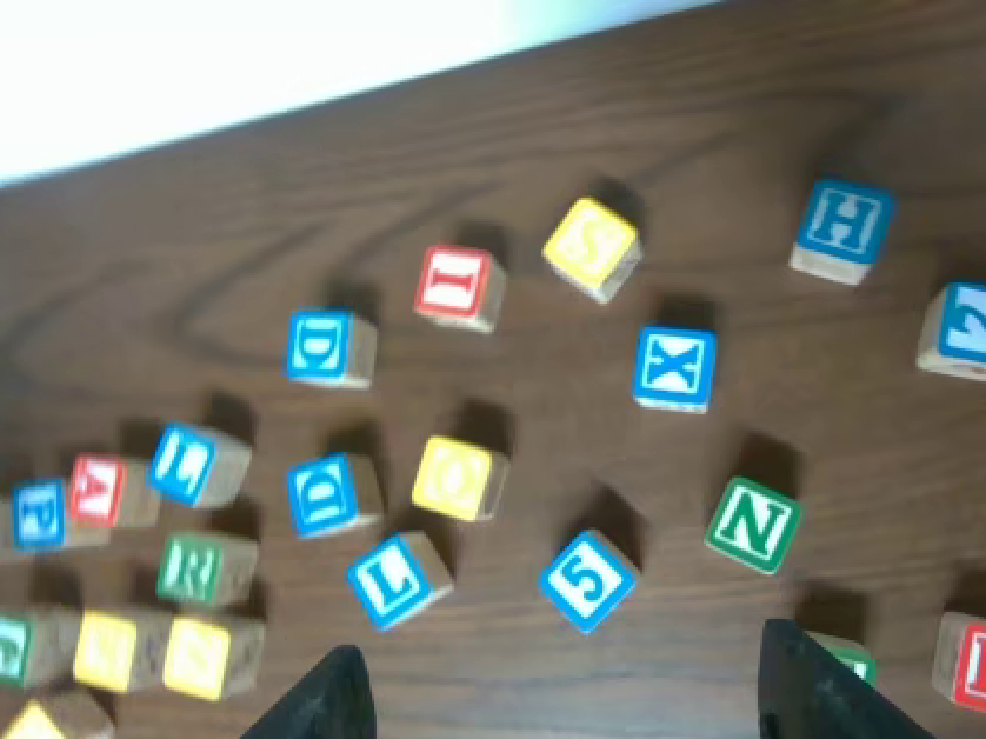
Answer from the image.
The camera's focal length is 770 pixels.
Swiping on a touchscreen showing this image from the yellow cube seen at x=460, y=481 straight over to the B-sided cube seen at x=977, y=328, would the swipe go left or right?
right
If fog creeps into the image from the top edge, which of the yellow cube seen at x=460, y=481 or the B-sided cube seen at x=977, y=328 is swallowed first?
the B-sided cube
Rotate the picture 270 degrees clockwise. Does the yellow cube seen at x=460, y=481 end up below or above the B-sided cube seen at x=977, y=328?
below
